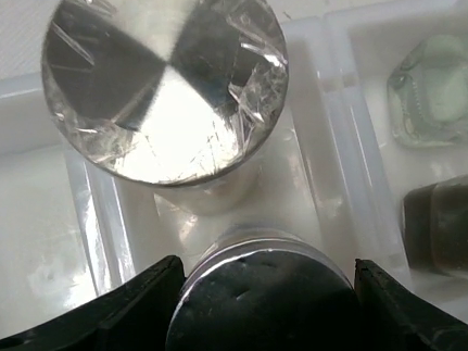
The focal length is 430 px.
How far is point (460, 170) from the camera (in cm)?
28.8
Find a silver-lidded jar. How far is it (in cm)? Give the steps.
Pixel: (166, 59)
Opposite edges: (43, 59), (286, 80)
Size in pixels = √((286 - 43)² + (80 - 59)²) = 244 px
Physical size ≈ 6.7 cm
Distance = focal length · physical size / size in pixels = 430 · 6.7 / 244 = 11.8 cm
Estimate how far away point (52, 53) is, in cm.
11.6
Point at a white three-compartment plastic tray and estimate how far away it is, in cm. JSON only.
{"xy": [46, 232], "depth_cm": 26.2}
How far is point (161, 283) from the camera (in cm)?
12.1
